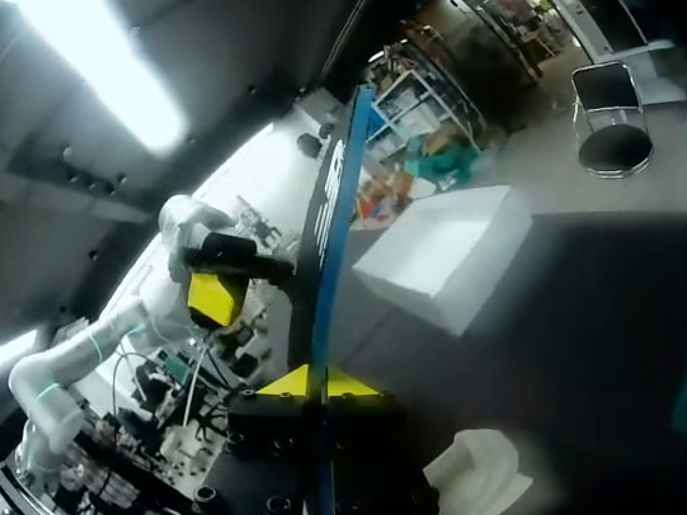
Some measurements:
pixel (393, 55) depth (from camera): 8.3 ft.
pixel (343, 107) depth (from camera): 15.2 ft.
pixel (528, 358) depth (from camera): 0.9 ft.
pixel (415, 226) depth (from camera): 2.3 ft.
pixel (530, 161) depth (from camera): 6.6 ft.
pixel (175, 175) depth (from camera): 12.5 ft.
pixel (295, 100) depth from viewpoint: 14.4 ft.
